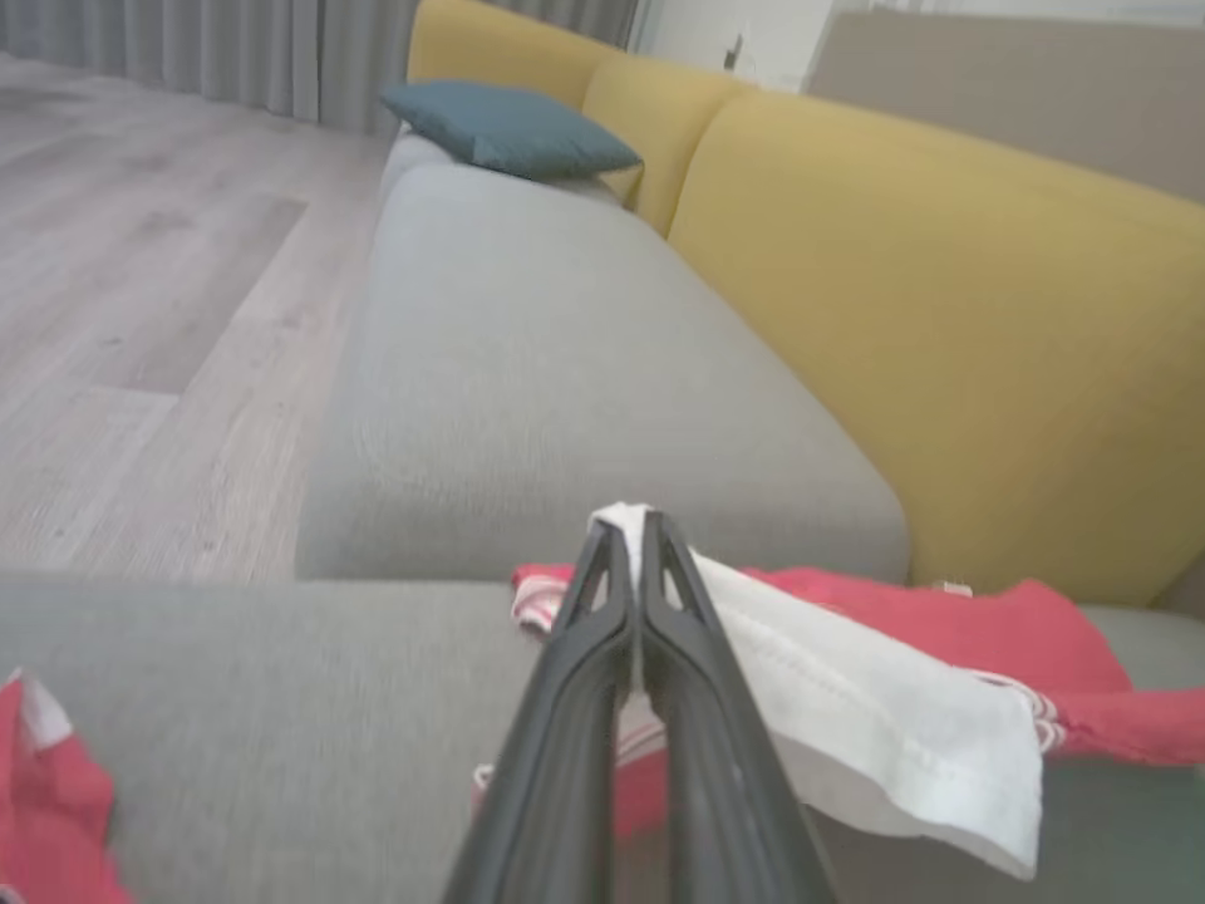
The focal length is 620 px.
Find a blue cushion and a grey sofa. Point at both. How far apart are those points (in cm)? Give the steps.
Blue cushion: pixel (506, 124), depth ≈ 135.3 cm
Grey sofa: pixel (530, 340), depth ≈ 61.5 cm
Difference in the image plane ≈ 67.6 cm
Depth difference = 135.3 - 61.5 = 73.8 cm
Total distance = √(difference in the image plane² + depth difference²) = √(67.6² + 73.8²) = 100.1 cm
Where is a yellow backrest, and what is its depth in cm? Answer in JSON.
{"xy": [996, 327], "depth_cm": 61.1}
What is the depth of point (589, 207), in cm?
126.2
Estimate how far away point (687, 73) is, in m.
1.547
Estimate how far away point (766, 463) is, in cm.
57.4
